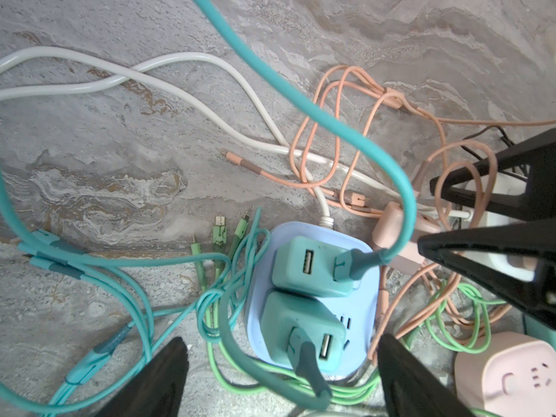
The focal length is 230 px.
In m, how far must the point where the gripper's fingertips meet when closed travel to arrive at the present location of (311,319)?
0.04

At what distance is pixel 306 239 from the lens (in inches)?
5.17

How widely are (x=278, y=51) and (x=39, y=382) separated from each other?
1.003 ft

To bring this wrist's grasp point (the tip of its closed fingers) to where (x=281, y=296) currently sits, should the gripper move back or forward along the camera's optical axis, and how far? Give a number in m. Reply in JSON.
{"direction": "forward", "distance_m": 0.049}

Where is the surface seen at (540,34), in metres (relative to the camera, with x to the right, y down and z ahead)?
(0.361, -0.223, 0.317)

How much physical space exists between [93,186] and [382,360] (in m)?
0.21

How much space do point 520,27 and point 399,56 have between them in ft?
0.68

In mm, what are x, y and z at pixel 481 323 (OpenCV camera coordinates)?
(206, 109, 229)

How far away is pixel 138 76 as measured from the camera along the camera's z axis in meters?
0.19

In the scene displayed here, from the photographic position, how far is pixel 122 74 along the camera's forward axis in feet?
0.62

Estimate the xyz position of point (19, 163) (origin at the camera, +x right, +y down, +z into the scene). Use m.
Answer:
(-0.187, -0.030, 0.173)

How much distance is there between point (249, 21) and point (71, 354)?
294mm

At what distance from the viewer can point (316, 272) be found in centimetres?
12.7

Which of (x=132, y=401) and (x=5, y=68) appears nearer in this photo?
(x=132, y=401)

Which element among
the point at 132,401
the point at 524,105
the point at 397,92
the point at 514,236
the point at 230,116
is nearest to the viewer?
the point at 132,401

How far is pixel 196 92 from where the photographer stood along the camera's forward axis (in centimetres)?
20.7

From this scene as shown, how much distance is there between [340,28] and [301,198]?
0.18 meters

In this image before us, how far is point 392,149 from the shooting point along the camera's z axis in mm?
241

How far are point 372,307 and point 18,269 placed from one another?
257 mm

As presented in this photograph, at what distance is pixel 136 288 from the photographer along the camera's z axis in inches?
6.83

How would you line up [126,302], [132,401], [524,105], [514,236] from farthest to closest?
1. [524,105]
2. [126,302]
3. [514,236]
4. [132,401]

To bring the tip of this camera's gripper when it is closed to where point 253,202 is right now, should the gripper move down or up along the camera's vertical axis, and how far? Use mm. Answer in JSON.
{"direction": "up", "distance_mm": 57}

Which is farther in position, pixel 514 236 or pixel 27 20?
pixel 27 20

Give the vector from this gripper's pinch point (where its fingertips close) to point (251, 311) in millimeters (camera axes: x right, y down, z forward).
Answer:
(-19, 15, 68)

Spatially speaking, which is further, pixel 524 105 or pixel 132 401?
pixel 524 105

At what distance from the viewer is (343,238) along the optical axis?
0.18 metres

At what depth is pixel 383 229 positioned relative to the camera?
0.661 feet
